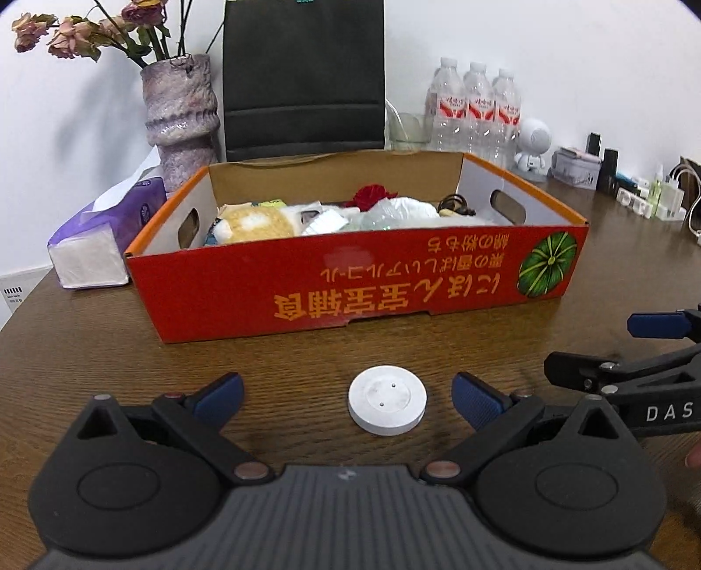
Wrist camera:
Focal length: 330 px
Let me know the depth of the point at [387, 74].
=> 51.5 cm
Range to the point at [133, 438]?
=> 6.2 cm
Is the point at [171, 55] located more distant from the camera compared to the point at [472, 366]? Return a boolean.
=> true
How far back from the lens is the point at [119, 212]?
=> 24.1 cm
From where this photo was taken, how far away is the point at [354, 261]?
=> 18.5 cm
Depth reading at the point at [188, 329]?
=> 19.7 cm
